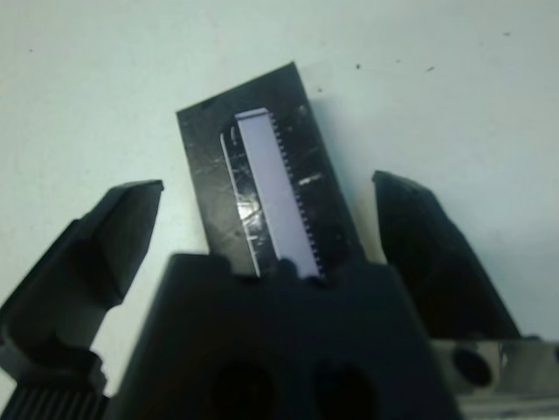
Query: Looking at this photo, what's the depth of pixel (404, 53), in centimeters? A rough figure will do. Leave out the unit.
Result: 11
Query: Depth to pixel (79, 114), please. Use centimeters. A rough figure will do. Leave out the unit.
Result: 15
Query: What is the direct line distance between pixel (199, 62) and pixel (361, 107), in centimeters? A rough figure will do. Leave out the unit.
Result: 8
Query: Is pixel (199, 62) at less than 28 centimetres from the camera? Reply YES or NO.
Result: YES
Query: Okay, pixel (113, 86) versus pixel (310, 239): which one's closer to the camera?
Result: pixel (310, 239)
